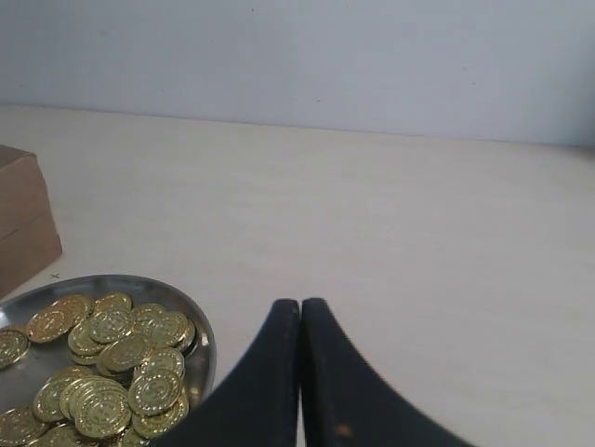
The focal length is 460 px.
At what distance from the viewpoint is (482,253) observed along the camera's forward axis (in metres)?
0.444

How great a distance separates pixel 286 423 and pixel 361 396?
0.047 feet

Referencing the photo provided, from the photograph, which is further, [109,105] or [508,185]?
[109,105]

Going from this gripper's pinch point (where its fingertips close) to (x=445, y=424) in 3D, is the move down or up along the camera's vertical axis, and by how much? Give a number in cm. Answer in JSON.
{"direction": "down", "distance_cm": 10.7}

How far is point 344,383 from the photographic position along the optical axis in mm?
78

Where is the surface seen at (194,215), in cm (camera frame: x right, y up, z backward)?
(-11.0, -1.1, -50.0)

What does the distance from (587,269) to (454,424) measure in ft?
0.734

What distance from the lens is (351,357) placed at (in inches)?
3.42

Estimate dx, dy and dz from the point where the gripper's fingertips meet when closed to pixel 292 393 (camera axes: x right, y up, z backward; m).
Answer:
(-0.002, 0.003, 0.044)

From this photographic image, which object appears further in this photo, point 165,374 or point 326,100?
point 326,100

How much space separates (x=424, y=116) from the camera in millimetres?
658

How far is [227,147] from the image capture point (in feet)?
2.119

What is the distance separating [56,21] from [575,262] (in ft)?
2.456

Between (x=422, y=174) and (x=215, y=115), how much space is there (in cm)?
34.0

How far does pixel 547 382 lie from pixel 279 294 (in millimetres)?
209

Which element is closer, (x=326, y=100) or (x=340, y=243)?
(x=340, y=243)

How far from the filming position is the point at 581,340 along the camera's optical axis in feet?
1.168

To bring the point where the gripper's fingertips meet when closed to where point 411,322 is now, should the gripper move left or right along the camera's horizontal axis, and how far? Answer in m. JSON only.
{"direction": "right", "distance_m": 0.091}

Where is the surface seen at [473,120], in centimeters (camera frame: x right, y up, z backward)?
(24.9, 11.9, -64.7)

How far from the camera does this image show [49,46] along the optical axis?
718 mm

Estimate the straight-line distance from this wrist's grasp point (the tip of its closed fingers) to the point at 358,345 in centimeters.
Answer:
24.6

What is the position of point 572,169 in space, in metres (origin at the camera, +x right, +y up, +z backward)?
(0.352, 0.046, -0.589)

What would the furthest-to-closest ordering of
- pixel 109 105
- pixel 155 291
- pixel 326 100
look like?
pixel 109 105, pixel 326 100, pixel 155 291

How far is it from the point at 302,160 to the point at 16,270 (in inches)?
13.71

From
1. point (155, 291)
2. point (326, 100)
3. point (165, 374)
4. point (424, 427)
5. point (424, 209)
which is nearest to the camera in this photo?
point (424, 427)

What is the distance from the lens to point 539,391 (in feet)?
1.044

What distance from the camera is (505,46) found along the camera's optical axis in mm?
583
